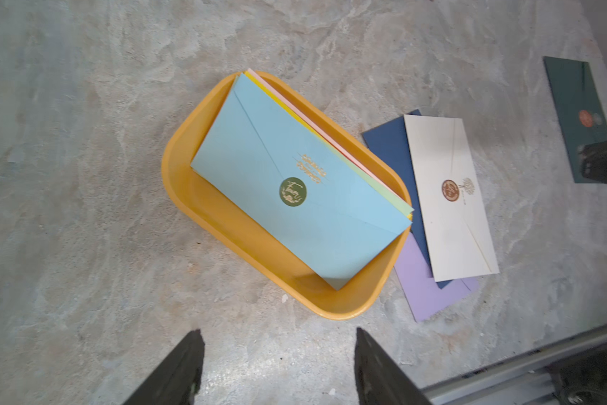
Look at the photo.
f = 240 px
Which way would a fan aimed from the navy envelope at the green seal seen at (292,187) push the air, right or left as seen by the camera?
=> Left
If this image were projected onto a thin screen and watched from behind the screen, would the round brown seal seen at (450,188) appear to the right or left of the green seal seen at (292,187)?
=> Left
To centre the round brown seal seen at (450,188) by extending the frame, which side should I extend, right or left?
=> Right
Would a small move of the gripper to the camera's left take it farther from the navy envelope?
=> Yes
